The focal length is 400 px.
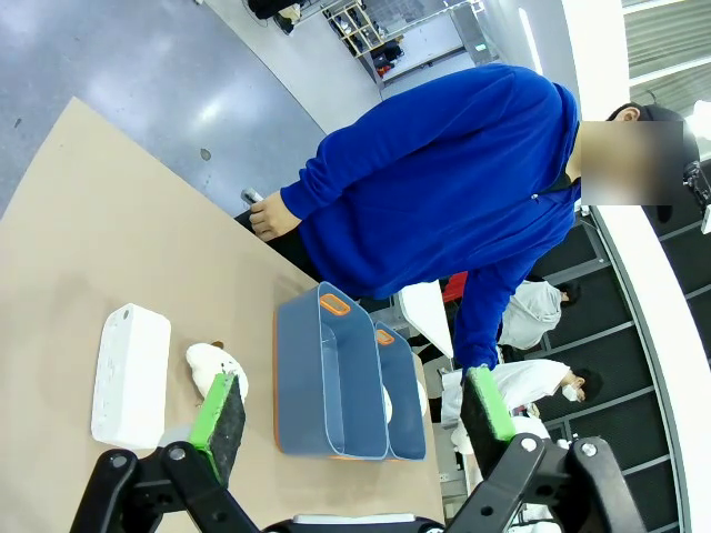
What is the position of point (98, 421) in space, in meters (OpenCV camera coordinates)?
(-0.242, 0.140, 0.308)

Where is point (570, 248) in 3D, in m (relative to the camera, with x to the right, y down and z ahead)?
(2.427, -0.275, 4.098)

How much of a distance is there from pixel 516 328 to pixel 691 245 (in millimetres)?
2270

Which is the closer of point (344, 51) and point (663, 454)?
point (663, 454)

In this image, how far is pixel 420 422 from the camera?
842 mm

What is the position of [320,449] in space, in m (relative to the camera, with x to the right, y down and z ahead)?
(-0.047, 0.242, 0.515)

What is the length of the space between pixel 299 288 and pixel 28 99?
127.8 centimetres

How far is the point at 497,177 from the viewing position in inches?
25.72

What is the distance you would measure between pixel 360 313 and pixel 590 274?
3.99 m

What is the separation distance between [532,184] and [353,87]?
14.958 feet

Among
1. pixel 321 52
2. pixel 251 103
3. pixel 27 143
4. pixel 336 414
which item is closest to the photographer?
pixel 336 414

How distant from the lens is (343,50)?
484.2 centimetres

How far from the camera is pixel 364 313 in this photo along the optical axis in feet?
2.51

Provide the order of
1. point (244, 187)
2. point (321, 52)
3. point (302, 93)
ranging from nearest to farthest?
point (244, 187) < point (302, 93) < point (321, 52)

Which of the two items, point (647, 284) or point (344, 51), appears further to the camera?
point (344, 51)

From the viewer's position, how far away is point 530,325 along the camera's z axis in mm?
2962

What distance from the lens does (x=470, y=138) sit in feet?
2.06

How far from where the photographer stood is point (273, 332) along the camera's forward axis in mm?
640

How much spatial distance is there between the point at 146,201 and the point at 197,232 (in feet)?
0.31

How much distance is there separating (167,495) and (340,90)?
14.815ft

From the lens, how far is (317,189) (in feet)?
2.27

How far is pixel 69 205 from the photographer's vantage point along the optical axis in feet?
1.20

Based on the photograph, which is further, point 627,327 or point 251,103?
point 627,327
